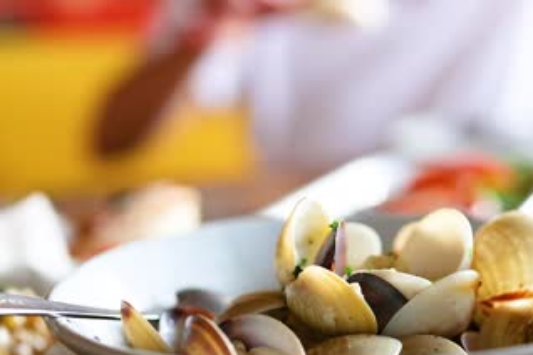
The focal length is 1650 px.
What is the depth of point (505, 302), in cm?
63.2
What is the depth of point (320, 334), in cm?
62.1
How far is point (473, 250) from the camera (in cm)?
65.5
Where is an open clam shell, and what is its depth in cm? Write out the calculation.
Location: (438, 308)
Edges: (388, 335), (476, 282)
Span in pixels = √((476 − 388)² + (335 − 282)²) = 103 px
Actual span ≈ 3.9 cm
Depth = focal length × actual span ÷ span in pixels = 1650 × 3.9 ÷ 103 = 62.5 cm
